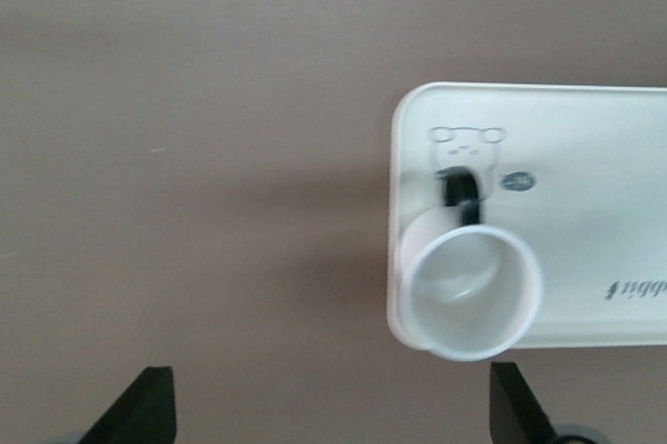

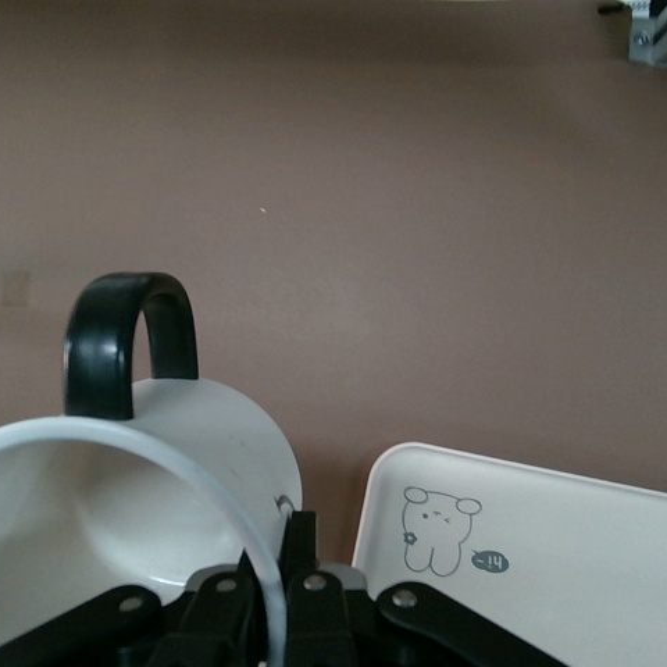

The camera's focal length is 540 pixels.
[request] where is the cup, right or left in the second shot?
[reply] Left
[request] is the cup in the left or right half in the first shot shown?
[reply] Right
